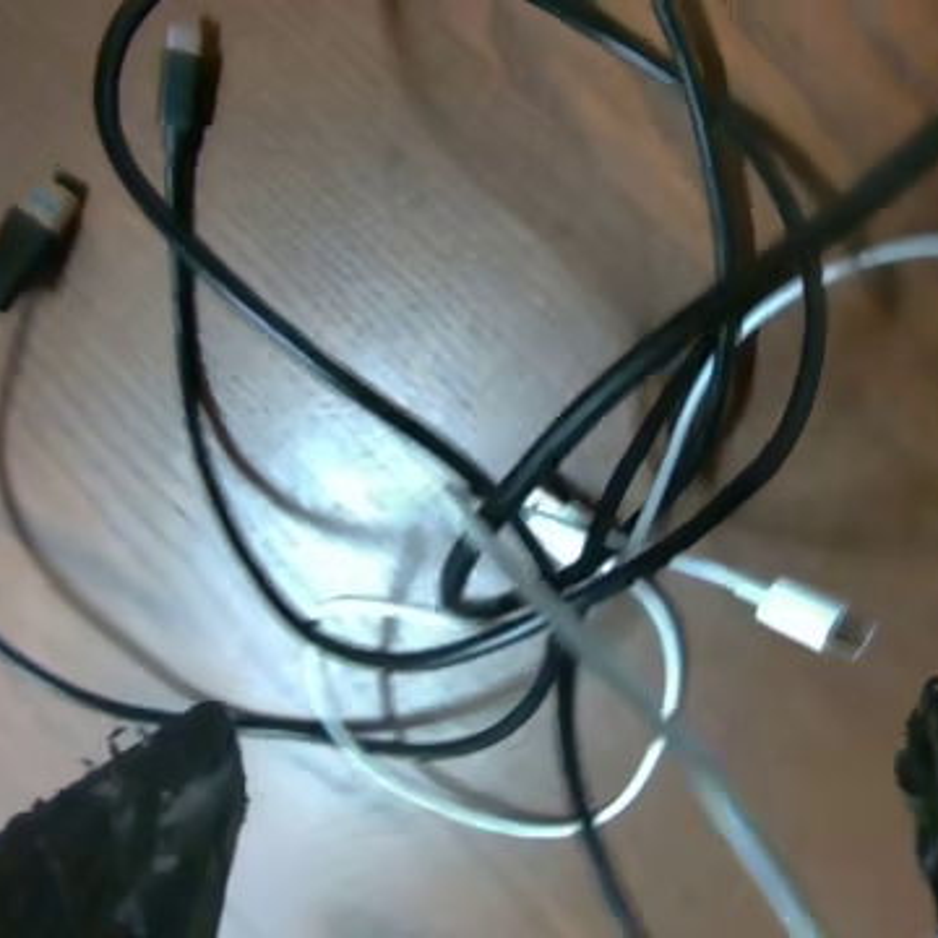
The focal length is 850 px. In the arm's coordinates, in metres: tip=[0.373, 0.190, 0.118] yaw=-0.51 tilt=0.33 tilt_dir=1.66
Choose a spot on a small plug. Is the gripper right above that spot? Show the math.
Small plug: at (19, 261)
Where the gripper would land: (649, 524)
Offset right in the picture ≈ -0.179 m
Offset up in the picture ≈ 0.068 m
Picture right, in the arm's axes = (cos(yaw), sin(yaw)) = (cos(-0.51), sin(-0.51)) = (0.873, -0.488)
Picture up, in the arm's axes = (-sin(yaw), cos(yaw)) = (0.488, 0.873)
Move = offset right · picture right + offset up · picture up = -0.179 · (0.873, -0.488) + 0.068 · (0.488, 0.873) = (-0.123, 0.147) m
Target = tip + move = (0.373, 0.190) + (-0.123, 0.147) = (0.250, 0.337) m
Length of the move = √((-0.123)² + 0.147²) = 0.192 m
Lined up (within 0.02 m)? 0.192 ≥ 0.02, so no
